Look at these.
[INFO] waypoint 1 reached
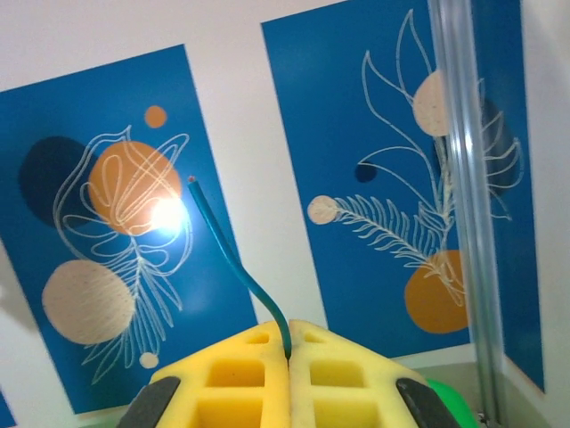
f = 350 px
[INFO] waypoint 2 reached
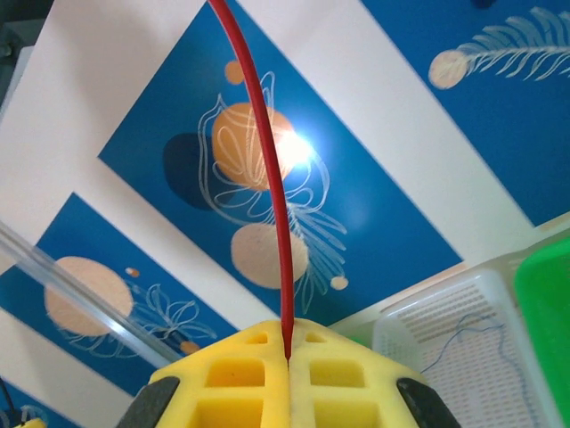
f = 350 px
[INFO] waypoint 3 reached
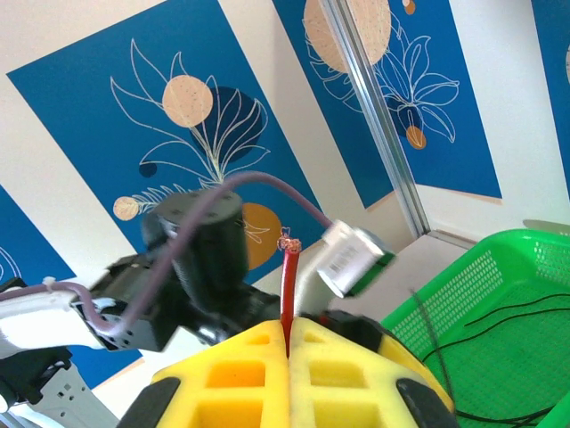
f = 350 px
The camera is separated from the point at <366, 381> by 6.6 cm.
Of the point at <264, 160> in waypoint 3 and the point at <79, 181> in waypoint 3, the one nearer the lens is the point at <79, 181> in waypoint 3.
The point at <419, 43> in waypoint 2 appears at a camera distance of 47.8 cm.
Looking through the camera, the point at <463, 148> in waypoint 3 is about 70.0 cm away.
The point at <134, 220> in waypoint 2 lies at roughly 77.0 cm from the camera.
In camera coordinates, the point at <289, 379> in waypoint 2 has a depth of 6.4 cm.
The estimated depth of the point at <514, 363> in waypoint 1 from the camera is 57.1 cm.
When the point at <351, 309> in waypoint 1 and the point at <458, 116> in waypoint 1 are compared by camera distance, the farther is the point at <351, 309> in waypoint 1.
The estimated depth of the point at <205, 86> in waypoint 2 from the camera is 57.8 cm.
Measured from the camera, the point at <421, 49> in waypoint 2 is 48.1 cm away.
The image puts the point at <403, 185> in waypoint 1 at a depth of 58.1 cm.
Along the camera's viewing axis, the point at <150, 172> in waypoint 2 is 69.4 cm out.
